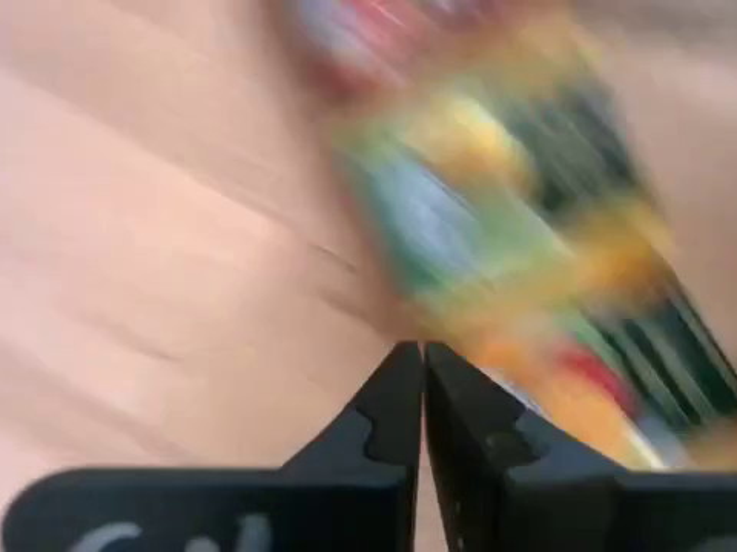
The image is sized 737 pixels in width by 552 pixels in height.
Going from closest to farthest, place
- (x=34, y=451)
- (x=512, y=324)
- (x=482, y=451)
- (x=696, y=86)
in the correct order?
(x=482, y=451) → (x=512, y=324) → (x=34, y=451) → (x=696, y=86)

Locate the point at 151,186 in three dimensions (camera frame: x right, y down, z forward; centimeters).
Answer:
(-8.4, -3.5, 19.3)

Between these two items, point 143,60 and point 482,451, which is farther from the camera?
point 143,60

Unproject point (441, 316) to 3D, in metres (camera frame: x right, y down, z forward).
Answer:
(0.020, 0.011, 0.139)

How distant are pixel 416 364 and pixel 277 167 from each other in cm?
13.1

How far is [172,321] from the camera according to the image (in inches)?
7.47

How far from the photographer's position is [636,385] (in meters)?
0.13

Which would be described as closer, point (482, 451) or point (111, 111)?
point (482, 451)

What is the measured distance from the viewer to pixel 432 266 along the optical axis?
0.14 m

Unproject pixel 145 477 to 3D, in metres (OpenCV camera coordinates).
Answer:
(-0.015, 0.014, 0.034)

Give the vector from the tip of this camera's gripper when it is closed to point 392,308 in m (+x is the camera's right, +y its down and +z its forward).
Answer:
(-0.003, -0.006, 0.085)

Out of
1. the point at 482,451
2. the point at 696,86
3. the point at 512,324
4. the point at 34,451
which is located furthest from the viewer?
the point at 696,86

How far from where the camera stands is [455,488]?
0.259 feet

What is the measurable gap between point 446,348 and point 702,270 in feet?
0.55

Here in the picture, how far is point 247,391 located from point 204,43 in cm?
13.8

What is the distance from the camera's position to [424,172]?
137 millimetres

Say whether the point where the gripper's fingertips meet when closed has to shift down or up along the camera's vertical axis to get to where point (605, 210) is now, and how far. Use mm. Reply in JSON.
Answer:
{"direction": "up", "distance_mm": 36}

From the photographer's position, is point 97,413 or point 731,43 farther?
point 731,43

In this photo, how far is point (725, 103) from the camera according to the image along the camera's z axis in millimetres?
209

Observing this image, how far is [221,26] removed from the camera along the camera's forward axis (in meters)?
0.20

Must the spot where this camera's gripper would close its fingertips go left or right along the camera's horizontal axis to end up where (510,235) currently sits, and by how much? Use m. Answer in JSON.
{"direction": "right", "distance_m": 0.026}

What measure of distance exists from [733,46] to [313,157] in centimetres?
18.8

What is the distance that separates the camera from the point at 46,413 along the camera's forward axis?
0.18 metres

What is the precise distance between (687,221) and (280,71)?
179 millimetres

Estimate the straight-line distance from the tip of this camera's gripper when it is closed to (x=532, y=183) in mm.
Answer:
57

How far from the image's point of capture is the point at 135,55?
196mm
